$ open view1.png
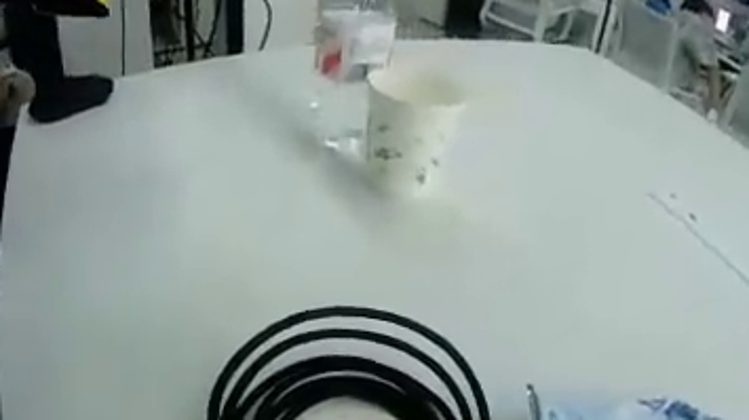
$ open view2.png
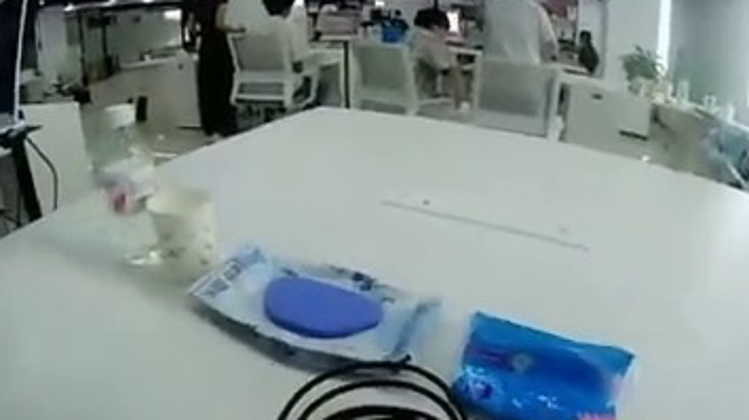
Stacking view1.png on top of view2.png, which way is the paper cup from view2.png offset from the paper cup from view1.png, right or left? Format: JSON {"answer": "left"}
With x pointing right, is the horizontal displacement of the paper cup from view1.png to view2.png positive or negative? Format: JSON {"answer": "negative"}
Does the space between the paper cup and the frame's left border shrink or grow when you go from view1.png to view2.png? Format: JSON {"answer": "shrink"}
